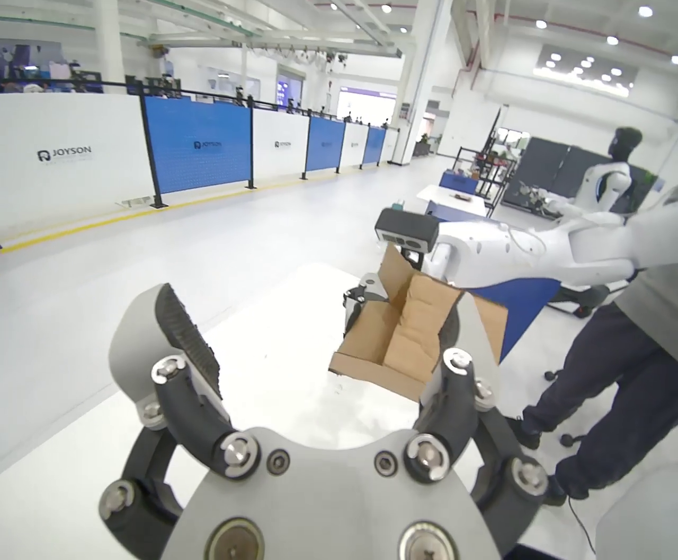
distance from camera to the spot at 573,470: 81 cm
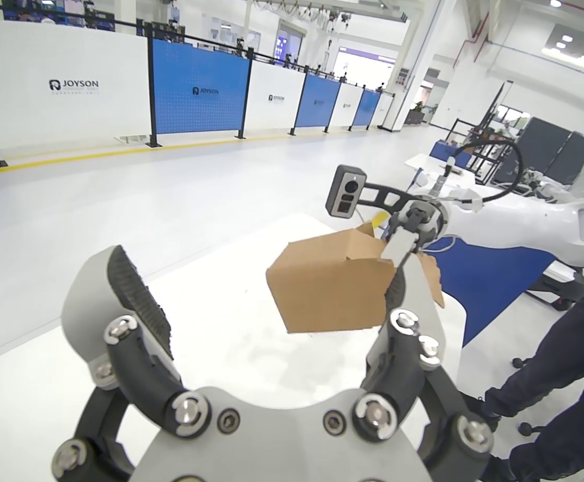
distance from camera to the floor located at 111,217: 161 cm
